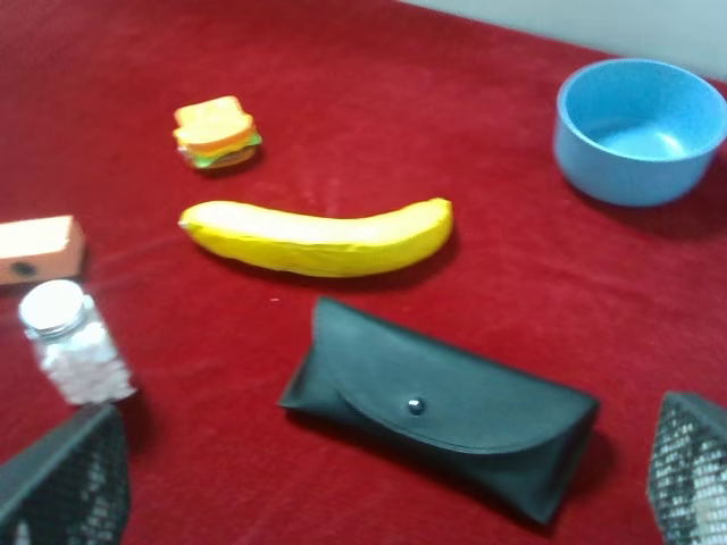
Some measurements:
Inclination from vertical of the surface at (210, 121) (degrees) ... 89°
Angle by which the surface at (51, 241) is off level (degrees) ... 5°
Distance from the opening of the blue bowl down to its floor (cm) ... 5.3 centimeters
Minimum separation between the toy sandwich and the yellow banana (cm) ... 6.3 centimeters
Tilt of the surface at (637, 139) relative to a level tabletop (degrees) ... 9°
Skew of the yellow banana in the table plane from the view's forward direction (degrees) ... 87°
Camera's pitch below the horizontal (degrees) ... 51°
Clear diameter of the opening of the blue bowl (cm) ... 10.7 centimeters
